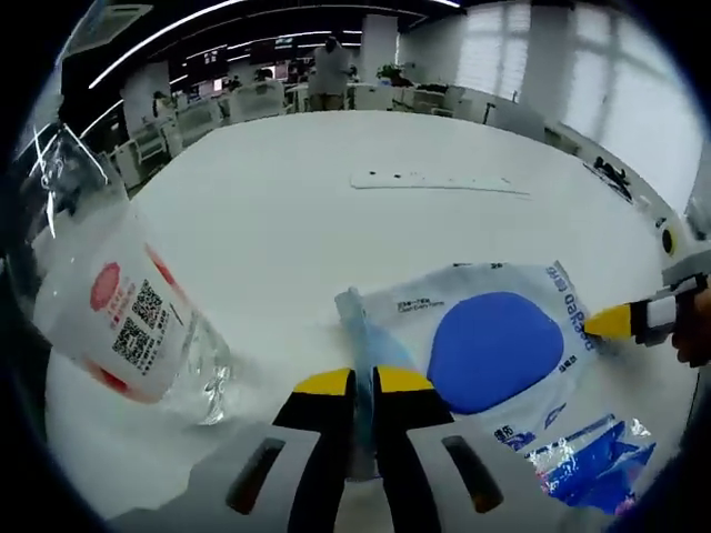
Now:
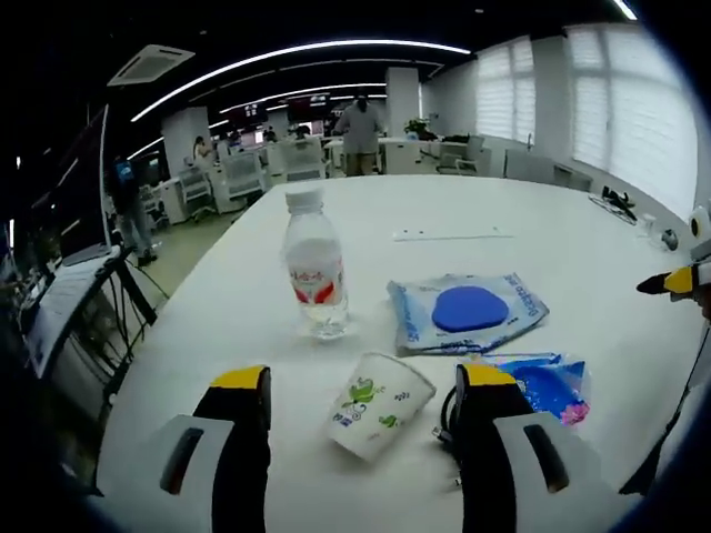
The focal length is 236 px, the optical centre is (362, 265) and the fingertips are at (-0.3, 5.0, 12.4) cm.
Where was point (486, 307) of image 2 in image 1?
[532, 339]
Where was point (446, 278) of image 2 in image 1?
[453, 273]
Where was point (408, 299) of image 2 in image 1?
[373, 336]
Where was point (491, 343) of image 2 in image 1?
[544, 420]
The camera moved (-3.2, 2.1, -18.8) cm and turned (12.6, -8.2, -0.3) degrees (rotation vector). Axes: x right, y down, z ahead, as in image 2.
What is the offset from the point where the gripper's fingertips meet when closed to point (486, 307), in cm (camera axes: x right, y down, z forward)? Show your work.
Same point in image 1: (532, 339)
Lens distortion: too large to triangulate
Depth ≈ 28.2 cm
Right of the camera ≈ 16.6 cm
Down from the camera ≈ 5.6 cm
From the fingertips = (right, down, depth) - fingertips = (16.6, 5.6, 28.2) - (-0.3, 5.0, 12.4) = (16.9, 0.6, 15.8) cm
Between the fingers? no
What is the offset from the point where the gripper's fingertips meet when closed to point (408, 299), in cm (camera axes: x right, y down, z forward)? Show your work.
Same point in image 1: (373, 336)
Lens distortion: small
Corrected for the turn = (373, 336) rotated by (-12.6, 8.2, 0.3) degrees = (410, 400)
Shift in y = 400 - 299 = 101 px
Pixels from centre = 400 - 265 = 135 px
Depth = (focal length * move down - pixels from centre * move ahead) / shift = (236 * 2.1 - 135 * (-18.8)) / 101 = (495.6 - (-2538)) / 101 = 3033.6 / 101 = 30.0 cm
Right of the camera = (x - centre x) * depth / focal length = (408 - 362) * 30.0 / 236 = 5.8 cm
Down from the camera = (y - centre y) * depth / focal length = (299 - 265) * 30.0 / 236 = 4.3 cm
From the fingertips = (right, down, depth) - fingertips = (5.8, 4.3, 30.0) - (-0.3, 5.0, 12.4) = (6.1, -0.7, 17.6) cm
Between the fingers? no
